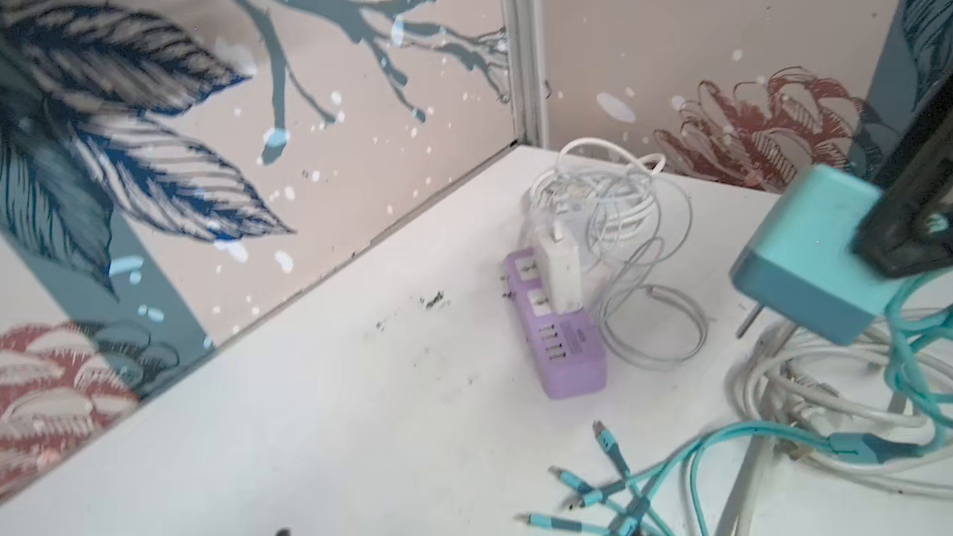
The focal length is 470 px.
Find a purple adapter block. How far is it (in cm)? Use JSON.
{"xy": [560, 334], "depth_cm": 37.9}
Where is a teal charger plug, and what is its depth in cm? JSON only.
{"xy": [797, 268], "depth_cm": 15.7}
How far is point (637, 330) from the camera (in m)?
0.41
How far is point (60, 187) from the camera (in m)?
0.40
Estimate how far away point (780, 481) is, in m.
0.29
